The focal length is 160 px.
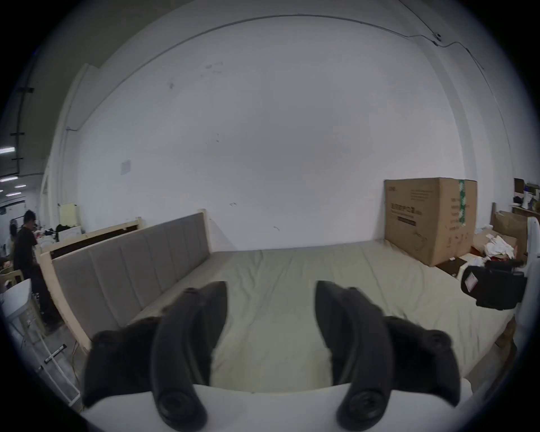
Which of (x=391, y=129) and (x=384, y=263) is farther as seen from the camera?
(x=391, y=129)

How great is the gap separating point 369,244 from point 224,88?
181.0cm

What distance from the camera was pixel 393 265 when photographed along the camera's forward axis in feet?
2.326

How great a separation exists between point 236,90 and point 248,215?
1.120 m

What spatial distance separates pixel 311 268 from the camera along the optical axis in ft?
2.834

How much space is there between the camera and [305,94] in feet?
3.427

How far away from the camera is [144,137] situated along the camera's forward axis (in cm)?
125.8

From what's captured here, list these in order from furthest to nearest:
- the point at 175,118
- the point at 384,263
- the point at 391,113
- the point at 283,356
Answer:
1. the point at 175,118
2. the point at 391,113
3. the point at 384,263
4. the point at 283,356

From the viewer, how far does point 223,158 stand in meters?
1.210

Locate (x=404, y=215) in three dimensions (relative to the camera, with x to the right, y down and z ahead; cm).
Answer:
(93.6, -0.8, 86.6)

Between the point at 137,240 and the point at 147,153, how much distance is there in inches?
49.35

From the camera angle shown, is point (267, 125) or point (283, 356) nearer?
point (283, 356)

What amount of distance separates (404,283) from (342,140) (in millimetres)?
1061

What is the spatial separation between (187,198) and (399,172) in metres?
1.871

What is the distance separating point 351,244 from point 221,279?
0.958 metres

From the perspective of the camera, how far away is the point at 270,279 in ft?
2.609

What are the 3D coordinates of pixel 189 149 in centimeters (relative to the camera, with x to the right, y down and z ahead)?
(-71.4, -59.7, 122.7)

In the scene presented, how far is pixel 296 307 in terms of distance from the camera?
560mm

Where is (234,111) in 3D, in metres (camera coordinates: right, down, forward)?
(-0.297, -0.885, 1.135)

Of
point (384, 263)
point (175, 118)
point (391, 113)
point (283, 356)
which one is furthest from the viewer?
point (175, 118)

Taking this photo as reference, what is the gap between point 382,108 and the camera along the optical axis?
95.8 centimetres

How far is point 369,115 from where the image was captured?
3.270ft

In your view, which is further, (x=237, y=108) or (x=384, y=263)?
(x=237, y=108)
